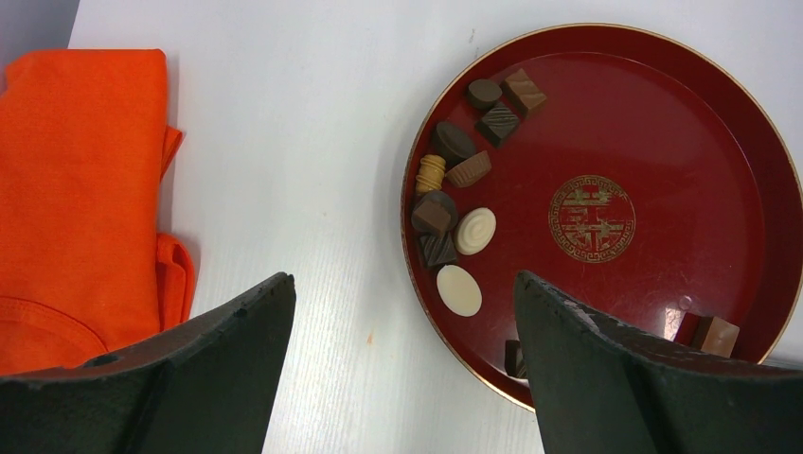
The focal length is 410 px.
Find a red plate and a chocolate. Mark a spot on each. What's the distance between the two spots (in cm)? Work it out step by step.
Red plate: at (639, 189), depth ≈ 32.6 cm
Chocolate: at (497, 123), depth ≈ 31.5 cm
Offset in the image plane ≈ 12.7 cm
Depth offset = 32.6 − 31.5 = 1.1 cm
Straight-line distance = √(offset in the image plane² + depth offset²) = √(12.7² + 1.1²) = 12.7 cm
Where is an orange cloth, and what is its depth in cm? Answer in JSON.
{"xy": [90, 142], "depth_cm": 30.3}
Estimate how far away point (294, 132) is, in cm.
32.8
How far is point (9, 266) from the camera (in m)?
0.286
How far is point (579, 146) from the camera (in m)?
0.328
